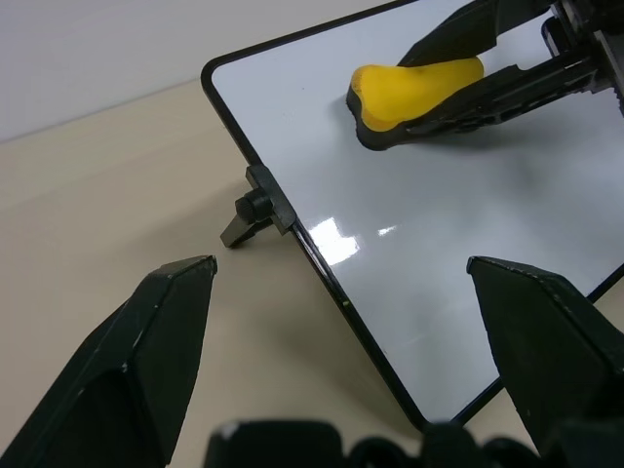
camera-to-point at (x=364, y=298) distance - 16.0 cm
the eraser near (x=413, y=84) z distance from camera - 17.7 cm
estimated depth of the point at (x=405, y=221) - 17.5 cm
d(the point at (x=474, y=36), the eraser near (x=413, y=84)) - 3.2 cm
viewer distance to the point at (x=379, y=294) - 16.2 cm
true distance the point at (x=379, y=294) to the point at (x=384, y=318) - 1.0 cm
